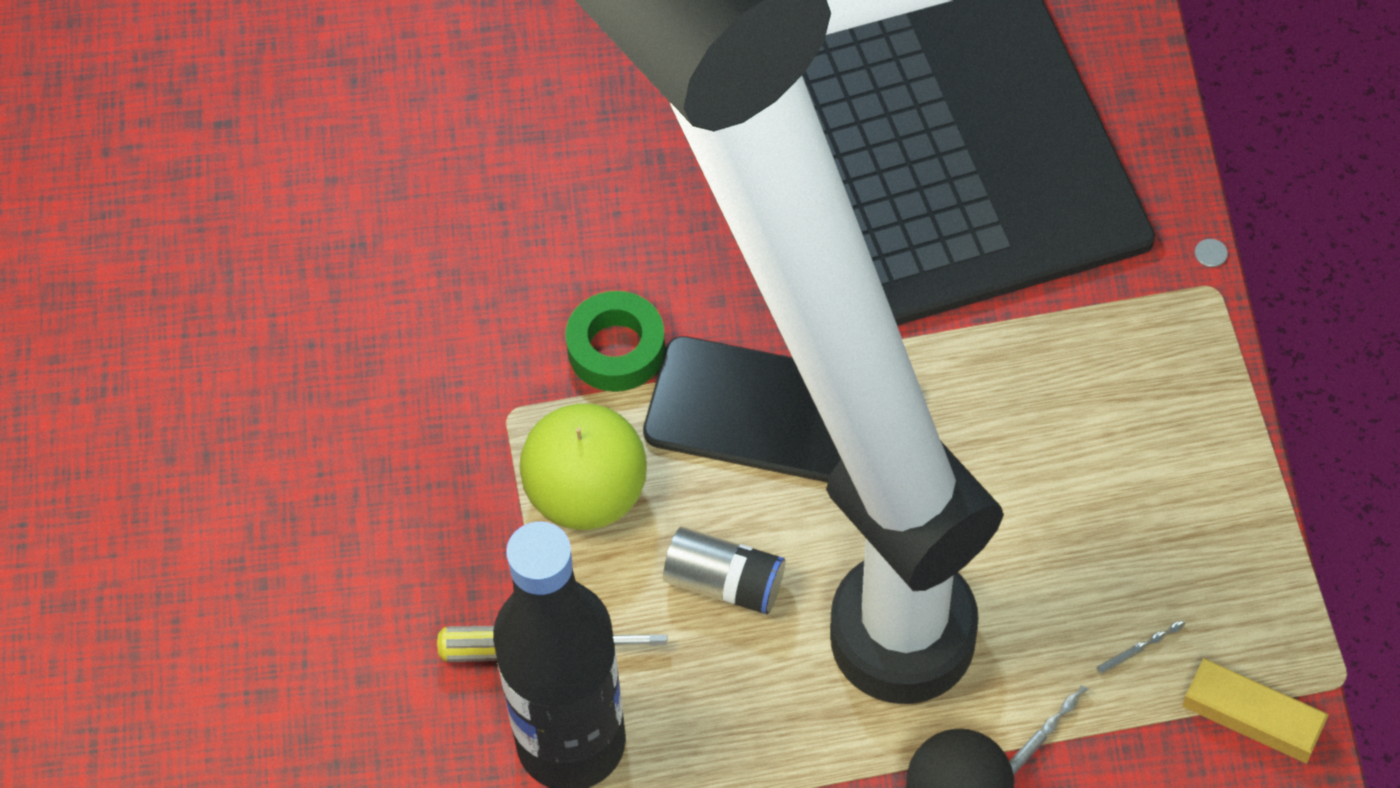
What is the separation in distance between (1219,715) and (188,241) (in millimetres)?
669

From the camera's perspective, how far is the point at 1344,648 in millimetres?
2465

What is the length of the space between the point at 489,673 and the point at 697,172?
349 mm

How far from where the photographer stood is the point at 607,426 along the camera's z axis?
5.091ft

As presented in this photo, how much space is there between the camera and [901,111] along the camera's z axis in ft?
5.621

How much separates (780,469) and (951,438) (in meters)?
0.101

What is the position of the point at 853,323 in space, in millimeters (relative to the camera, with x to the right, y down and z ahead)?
(62, -29, 1145)

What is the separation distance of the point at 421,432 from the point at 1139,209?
445 mm

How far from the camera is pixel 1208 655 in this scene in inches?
60.72

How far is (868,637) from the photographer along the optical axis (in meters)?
1.515

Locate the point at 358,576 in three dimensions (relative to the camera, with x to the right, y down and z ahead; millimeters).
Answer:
(-192, 103, 1581)

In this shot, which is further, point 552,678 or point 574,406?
point 574,406

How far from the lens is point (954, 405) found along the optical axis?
5.327 ft

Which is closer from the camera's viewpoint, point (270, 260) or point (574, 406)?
point (574, 406)

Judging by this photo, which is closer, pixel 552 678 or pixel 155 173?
pixel 552 678

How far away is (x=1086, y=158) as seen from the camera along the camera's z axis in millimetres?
1693

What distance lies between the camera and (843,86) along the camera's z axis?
1.724 m
